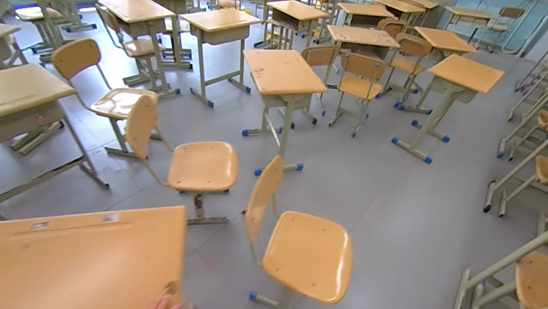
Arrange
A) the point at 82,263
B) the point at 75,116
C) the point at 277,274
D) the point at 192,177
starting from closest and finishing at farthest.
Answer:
the point at 82,263
the point at 277,274
the point at 192,177
the point at 75,116

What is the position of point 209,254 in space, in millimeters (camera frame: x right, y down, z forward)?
(-395, 613, 1530)

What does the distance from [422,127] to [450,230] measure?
91.3cm

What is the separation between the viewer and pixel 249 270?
56.36 inches

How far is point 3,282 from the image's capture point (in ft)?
2.025

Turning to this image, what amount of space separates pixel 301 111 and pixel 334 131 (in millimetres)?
411

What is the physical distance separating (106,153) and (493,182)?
11.128 feet

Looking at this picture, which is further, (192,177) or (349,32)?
(349,32)

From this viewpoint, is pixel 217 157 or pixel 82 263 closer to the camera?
pixel 82 263

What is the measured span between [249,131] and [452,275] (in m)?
1.928

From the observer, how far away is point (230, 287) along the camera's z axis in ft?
4.570

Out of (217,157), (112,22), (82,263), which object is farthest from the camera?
(112,22)

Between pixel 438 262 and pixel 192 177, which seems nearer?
pixel 192 177

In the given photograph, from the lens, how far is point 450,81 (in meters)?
1.934

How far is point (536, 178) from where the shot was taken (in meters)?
1.823

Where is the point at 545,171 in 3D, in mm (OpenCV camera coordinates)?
(1919, 117, 1757)

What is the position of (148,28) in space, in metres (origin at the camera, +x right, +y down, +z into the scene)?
(-1.128, -1.131, 2.235)

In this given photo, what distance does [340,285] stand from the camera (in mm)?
1076

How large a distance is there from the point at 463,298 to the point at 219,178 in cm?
157.8

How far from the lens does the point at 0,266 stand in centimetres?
62.7

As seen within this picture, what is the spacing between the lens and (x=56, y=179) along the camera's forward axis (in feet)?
5.552

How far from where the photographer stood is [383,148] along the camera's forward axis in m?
2.526

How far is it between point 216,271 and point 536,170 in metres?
2.375
